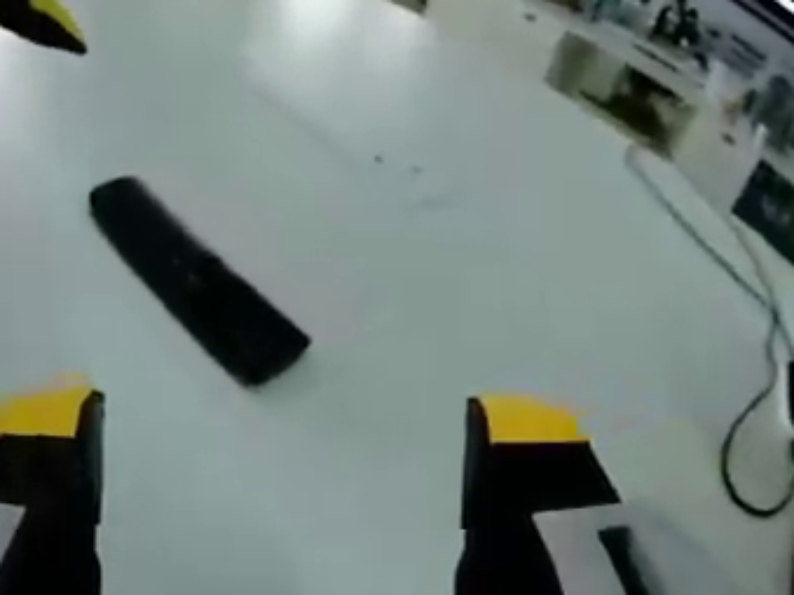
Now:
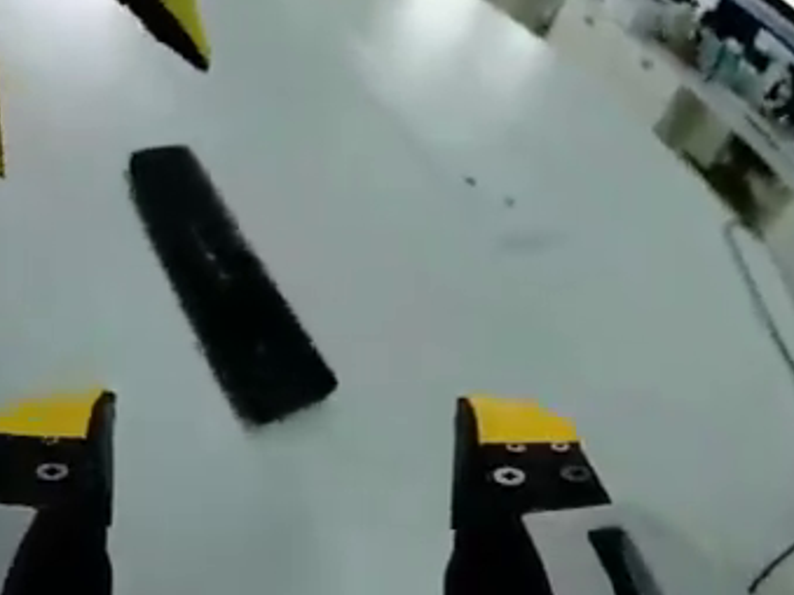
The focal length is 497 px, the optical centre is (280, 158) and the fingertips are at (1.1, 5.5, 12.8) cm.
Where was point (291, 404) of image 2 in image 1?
[273, 364]
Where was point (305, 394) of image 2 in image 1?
[282, 355]
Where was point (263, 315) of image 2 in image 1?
[235, 301]
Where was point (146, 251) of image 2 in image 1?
[118, 265]
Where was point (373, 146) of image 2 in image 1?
[286, 143]
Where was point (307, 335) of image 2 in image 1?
[276, 309]
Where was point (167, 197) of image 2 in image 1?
[128, 222]
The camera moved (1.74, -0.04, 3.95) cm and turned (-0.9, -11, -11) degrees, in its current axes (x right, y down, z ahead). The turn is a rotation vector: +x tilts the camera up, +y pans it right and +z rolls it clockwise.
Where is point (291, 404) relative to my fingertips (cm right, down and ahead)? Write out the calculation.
In image 1: (273, 364)
Lens distortion: too large to triangulate
Depth by eye ≈ 17.3 cm
Right of the camera ≈ 0.4 cm
Down from the camera ≈ 9.4 cm
From the fingertips = (right, down, depth) - fingertips = (0.4, 9.4, 17.3) - (1.1, 5.5, 12.8) = (-0.7, 3.9, 4.5) cm
Between the fingers? no
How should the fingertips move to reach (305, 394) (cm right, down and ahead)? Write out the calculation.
In image 1: (282, 355)
Lens distortion: too large to triangulate
Depth by eye ≈ 17.6 cm
Right of the camera ≈ 1.0 cm
Down from the camera ≈ 9.1 cm
From the fingertips = (right, down, depth) - fingertips = (1.0, 9.1, 17.6) - (1.1, 5.5, 12.8) = (-0.1, 3.6, 4.8) cm
Between the fingers? no
